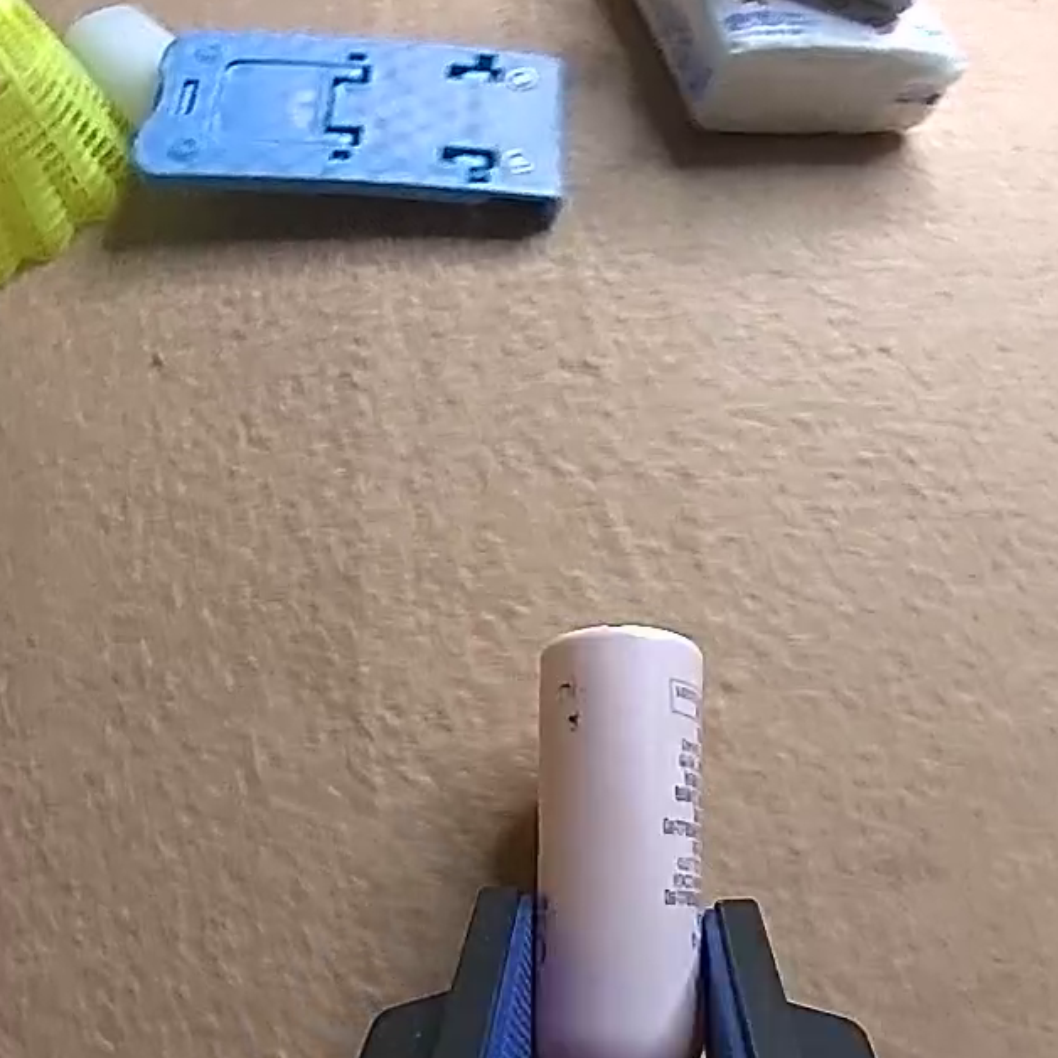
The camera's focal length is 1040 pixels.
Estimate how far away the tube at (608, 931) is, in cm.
12.0
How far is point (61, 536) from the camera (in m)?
0.177
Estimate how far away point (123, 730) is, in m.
0.165
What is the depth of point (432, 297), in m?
0.201
